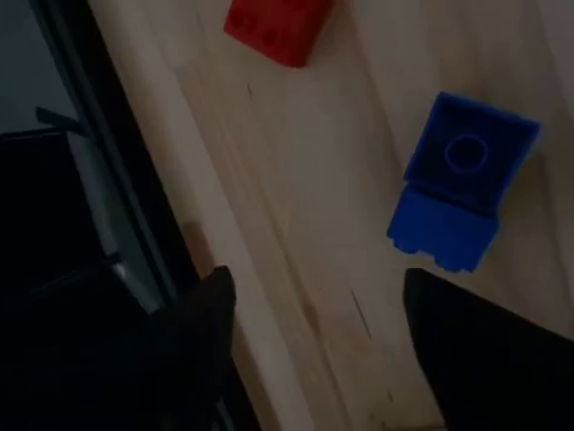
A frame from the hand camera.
grip width for the small blue block near (x=462, y=180):
3.1 cm.
the black rail or the red block near (x=281, y=24) farther away:
The black rail.
the small blue block near (x=462, y=180) depth estimate:
12.6 cm.
the small blue block near (x=462, y=180) maximum length:
5.1 cm.
